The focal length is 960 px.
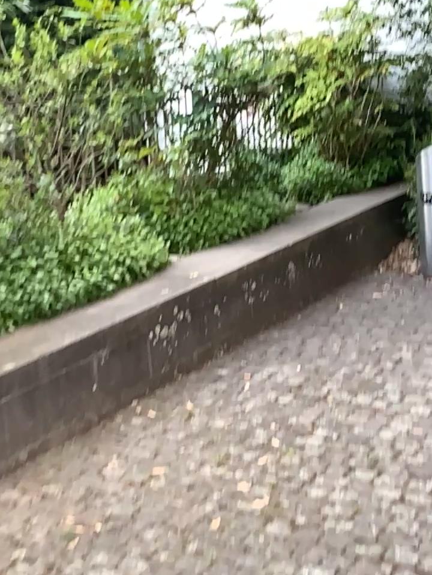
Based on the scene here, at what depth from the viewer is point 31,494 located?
3.50 meters

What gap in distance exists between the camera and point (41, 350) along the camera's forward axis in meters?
3.98

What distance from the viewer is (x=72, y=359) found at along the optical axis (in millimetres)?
4104

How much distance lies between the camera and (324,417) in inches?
163

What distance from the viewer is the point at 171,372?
4787 millimetres

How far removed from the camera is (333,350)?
499 centimetres

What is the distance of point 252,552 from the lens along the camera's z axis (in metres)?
3.06
